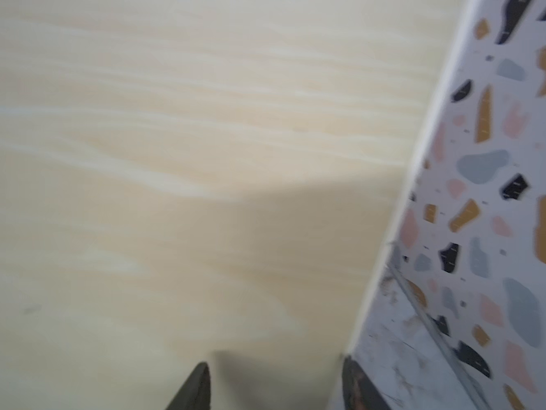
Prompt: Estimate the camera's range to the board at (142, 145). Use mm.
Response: about 94 mm

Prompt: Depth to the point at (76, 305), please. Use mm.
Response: about 105 mm

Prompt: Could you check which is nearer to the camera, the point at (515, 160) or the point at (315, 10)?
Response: the point at (315, 10)

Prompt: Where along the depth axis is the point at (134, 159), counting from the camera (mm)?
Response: about 95 mm

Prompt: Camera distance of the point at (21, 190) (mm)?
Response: about 99 mm

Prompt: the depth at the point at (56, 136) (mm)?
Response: about 95 mm

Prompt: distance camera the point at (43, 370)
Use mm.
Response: about 113 mm

